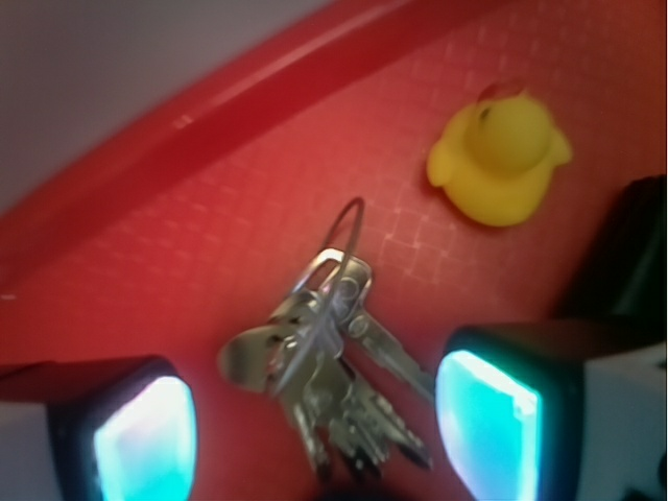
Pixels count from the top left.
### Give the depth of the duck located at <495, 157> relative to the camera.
roughly 78mm

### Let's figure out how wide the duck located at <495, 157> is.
roughly 31mm

